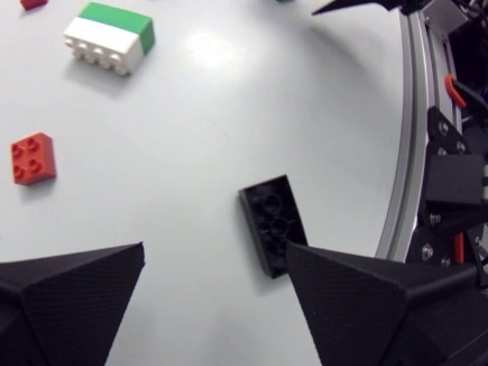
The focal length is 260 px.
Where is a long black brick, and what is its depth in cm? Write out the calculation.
Location: (273, 222)
Edge pixels: (252, 235), (301, 219)
Span in the image = √((301 - 252)² + (235 - 219)²) = 52 px
Physical span ≈ 3.5 cm
Distance = focal length × physical span / span in the image = 260 × 3.5 / 52 = 17.5 cm
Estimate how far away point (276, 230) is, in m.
0.165
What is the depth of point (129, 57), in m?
0.162
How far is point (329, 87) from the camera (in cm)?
20.1
